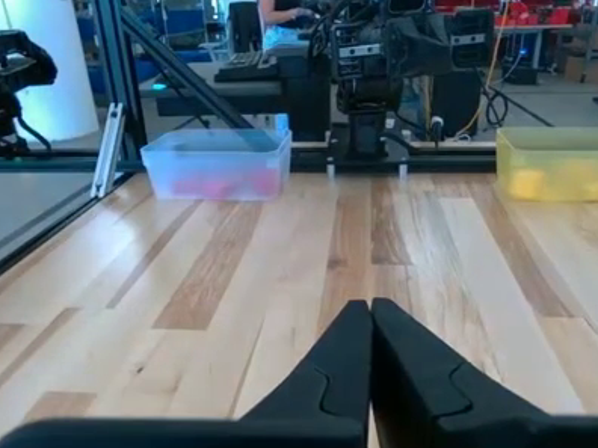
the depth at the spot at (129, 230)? 57.6cm
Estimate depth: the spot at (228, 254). 50.9cm
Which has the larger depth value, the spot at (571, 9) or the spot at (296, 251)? the spot at (571, 9)
